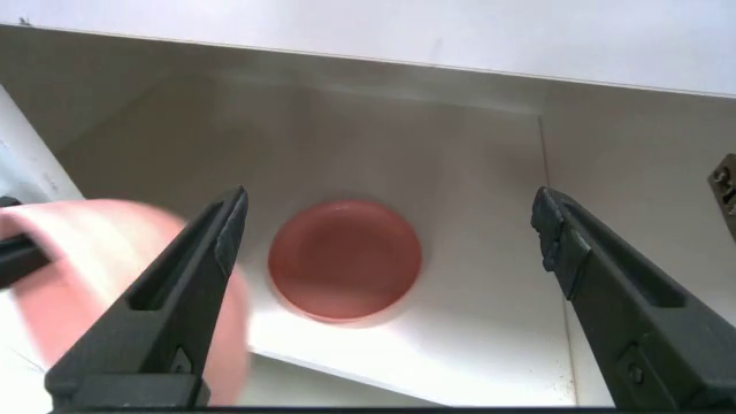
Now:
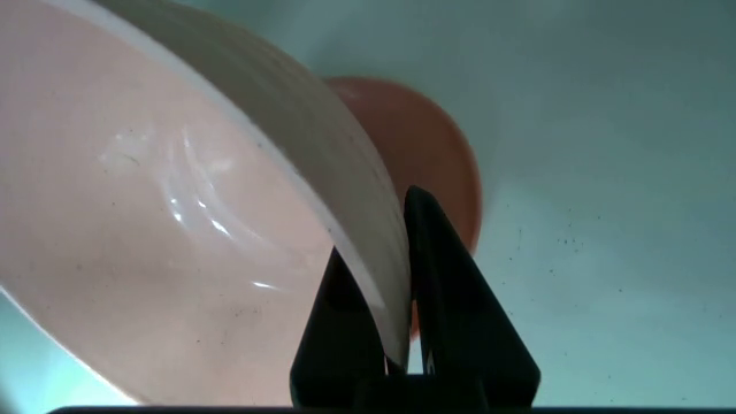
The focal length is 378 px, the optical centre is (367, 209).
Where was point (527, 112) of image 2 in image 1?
[451, 240]
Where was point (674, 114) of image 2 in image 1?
[502, 255]
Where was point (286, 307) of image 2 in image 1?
[342, 288]
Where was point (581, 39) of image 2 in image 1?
[478, 218]
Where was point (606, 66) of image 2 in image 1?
[484, 231]
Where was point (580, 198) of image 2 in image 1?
[463, 277]
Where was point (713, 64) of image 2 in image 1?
[519, 242]
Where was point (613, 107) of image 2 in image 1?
[482, 247]
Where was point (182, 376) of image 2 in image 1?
[294, 303]
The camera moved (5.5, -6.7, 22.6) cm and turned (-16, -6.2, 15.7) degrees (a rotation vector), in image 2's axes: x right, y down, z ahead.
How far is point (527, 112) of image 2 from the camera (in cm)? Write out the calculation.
Same point in image 1: (451, 240)
Lens distortion: small
Corrected for the turn = (451, 240) rotated by (16, 6.2, -15.7) degrees = (488, 102)
Disparity in x = 488 - 527 = -39 px
Pixels from centre = 488 - 367 = 121 px
Depth = (focal length * move right - pixels from centre * move ahead) / disparity = (378 * 5.5 - 121 * 22.6) / (-39) = (2079 - 2734.6) / (-39) = -655.6 / (-39) = 16.8 cm
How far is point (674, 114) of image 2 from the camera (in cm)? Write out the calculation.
Same point in image 1: (502, 255)
Lens distortion: small
Corrected for the turn = (502, 255) rotated by (16, 6.2, -15.7) degrees = (546, 103)
Disparity in x = 546 - 674 = -128 px
Pixels from centre = 546 - 367 = 179 px
Depth = (focal length * move right - pixels from centre * move ahead) / disparity = (378 * 5.5 - 179 * 22.6) / (-128) = (2079 - 4045.4) / (-128) = -1966.4 / (-128) = 15.4 cm
